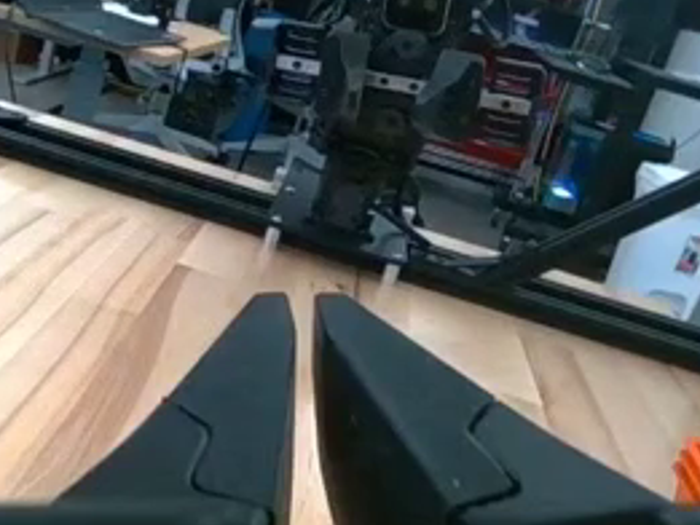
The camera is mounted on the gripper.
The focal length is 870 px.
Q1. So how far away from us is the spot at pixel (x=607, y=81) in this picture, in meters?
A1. 3.987 m.

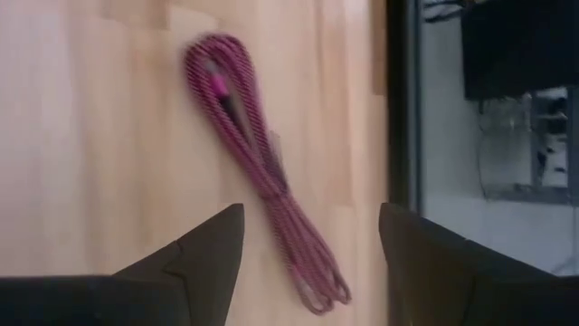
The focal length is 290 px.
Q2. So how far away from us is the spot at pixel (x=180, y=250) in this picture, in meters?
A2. 0.067 m.

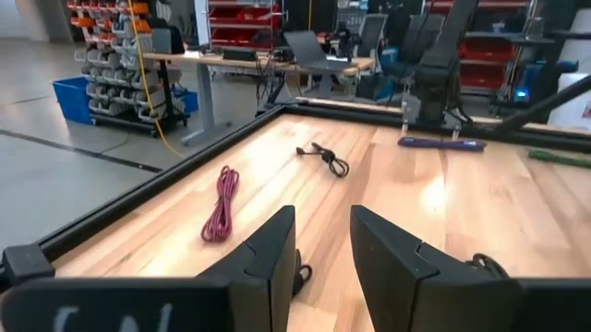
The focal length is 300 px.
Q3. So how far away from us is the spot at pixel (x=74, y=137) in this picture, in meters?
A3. 3.012 m.

